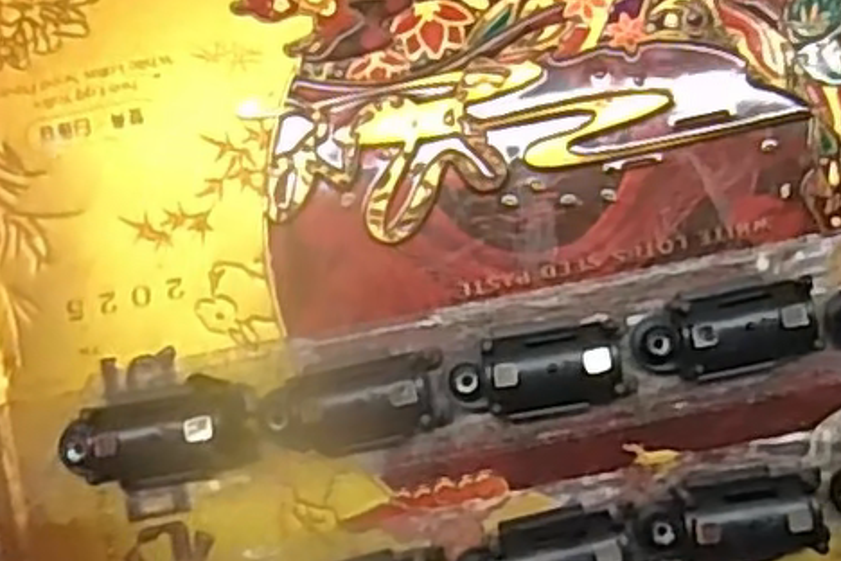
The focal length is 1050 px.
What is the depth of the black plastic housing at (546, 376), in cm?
20.4
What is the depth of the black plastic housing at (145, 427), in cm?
20.4
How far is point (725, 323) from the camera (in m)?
0.197
